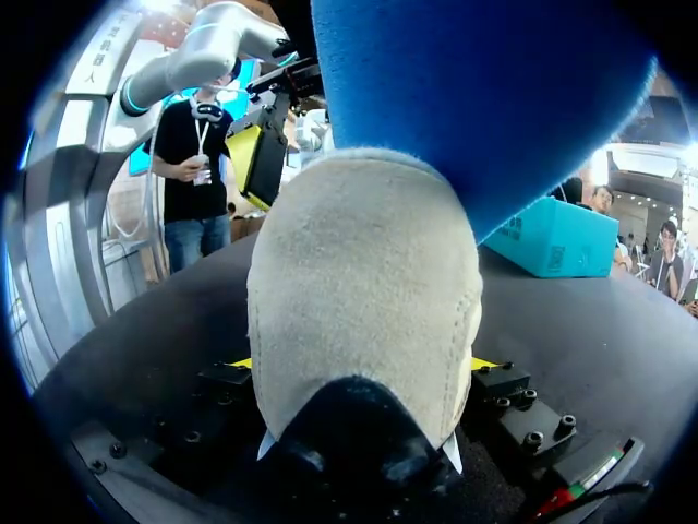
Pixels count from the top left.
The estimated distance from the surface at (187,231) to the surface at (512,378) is 43 inches.
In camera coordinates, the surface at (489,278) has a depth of 13 inches.
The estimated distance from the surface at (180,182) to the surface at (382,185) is 41 inches.
